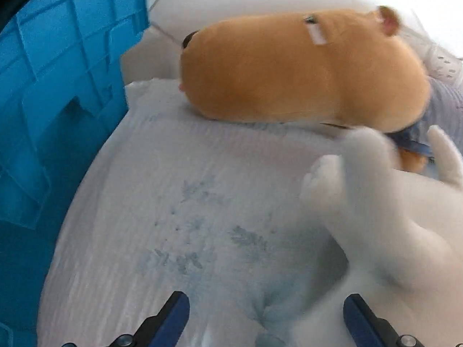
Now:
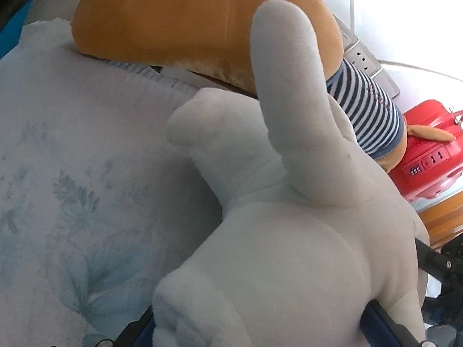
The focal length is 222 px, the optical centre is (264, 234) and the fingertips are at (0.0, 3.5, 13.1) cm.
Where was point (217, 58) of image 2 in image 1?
[332, 114]
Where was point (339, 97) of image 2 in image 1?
[435, 122]
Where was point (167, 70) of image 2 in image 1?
[290, 123]
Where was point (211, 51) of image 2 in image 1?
[325, 109]
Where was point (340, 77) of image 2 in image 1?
[431, 102]
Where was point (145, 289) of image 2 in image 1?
[302, 304]
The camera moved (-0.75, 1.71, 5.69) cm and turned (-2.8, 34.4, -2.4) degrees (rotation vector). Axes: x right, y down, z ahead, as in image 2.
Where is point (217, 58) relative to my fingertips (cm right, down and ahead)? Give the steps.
Same point in image 1: (332, 114)
Lens distortion: too large to triangulate
Depth ≈ 15.7 cm
Right of the camera ≈ -4.4 cm
Down from the camera ≈ -16.7 cm
From the fingertips = (right, down, depth) - fingertips = (-4.4, -16.7, 15.7) - (0.0, 3.5, 13.1) = (-4.4, -20.2, 2.6) cm
Between the fingers? no
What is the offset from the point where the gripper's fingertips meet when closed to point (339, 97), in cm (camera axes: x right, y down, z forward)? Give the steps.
Same point in image 1: (435, 122)
Lens distortion: too large to triangulate
Depth ≈ 22.4 cm
Right of the camera ≈ 9.3 cm
Down from the camera ≈ -16.9 cm
From the fingertips = (right, down, depth) - fingertips = (9.3, -16.9, 22.4) - (0.0, 3.5, 13.1) = (9.3, -20.4, 9.3) cm
Between the fingers? no
